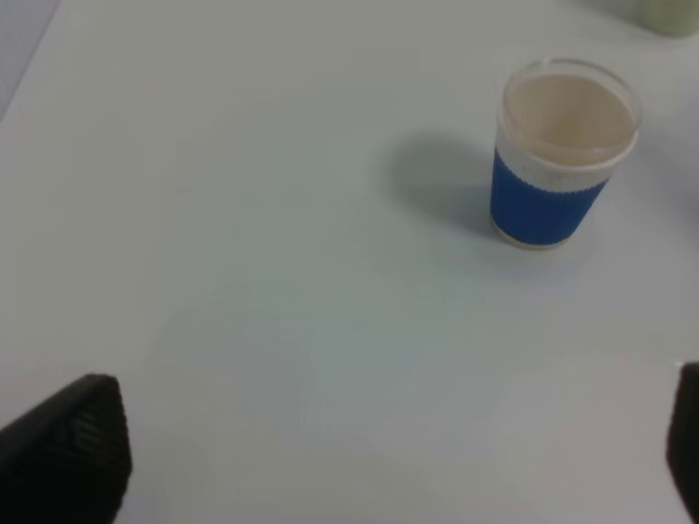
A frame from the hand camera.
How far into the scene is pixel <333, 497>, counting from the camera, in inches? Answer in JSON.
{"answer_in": 12.0}
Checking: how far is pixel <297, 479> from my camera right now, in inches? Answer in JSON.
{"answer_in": 12.2}
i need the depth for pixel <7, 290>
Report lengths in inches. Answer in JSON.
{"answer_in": 14.7}
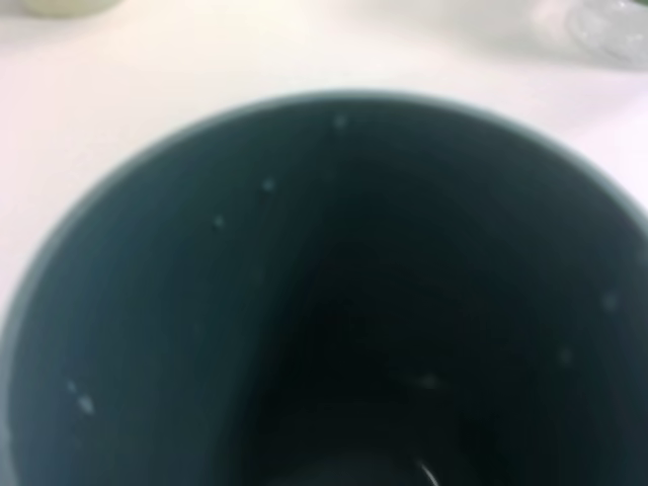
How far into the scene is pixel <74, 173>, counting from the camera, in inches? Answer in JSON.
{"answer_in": 9.5}
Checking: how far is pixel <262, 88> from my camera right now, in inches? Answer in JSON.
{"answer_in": 10.7}
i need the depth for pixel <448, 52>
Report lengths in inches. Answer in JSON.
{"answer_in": 11.5}
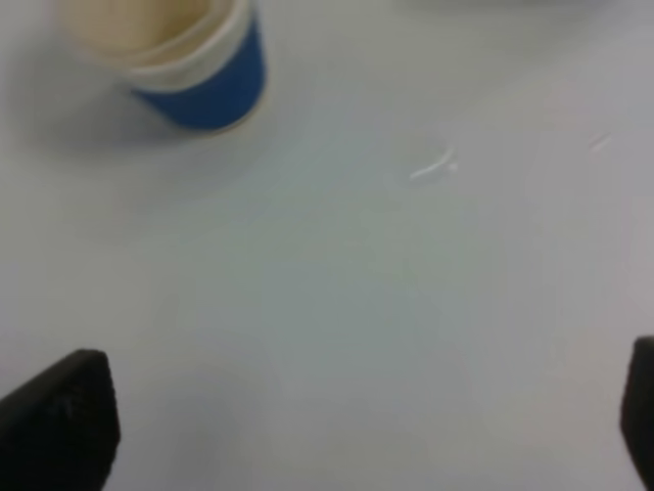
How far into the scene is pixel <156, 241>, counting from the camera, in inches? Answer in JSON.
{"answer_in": 10.2}
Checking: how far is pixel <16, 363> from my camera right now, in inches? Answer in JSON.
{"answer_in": 9.8}
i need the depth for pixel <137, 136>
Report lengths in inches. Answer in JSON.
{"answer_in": 10.6}
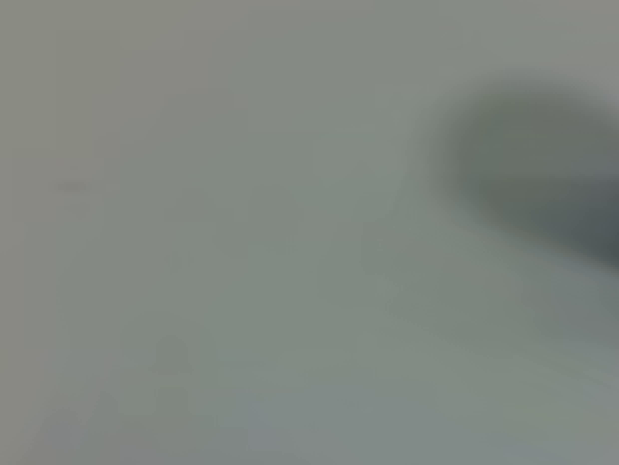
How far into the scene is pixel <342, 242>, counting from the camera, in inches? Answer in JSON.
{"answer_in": 16.2}
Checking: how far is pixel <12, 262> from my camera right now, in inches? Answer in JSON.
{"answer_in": 16.2}
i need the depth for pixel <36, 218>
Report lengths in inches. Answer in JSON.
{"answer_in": 16.7}
